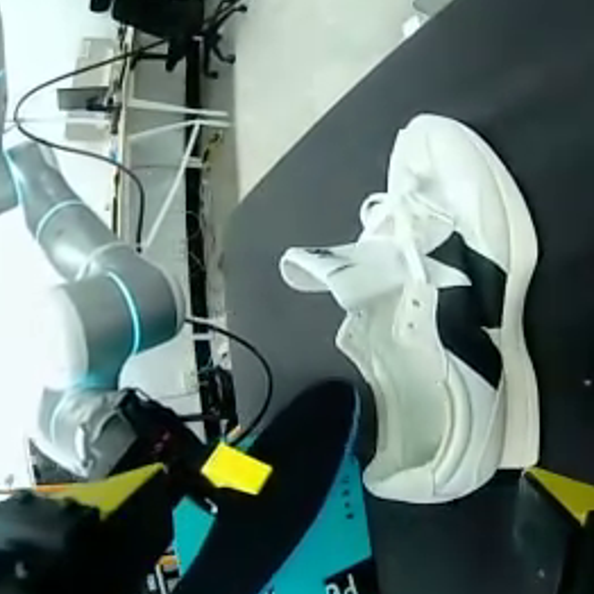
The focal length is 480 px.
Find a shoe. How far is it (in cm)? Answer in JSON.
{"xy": [429, 286], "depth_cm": 29.0}
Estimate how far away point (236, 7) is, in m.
2.986
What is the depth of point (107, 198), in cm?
317.1
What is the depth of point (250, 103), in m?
2.740
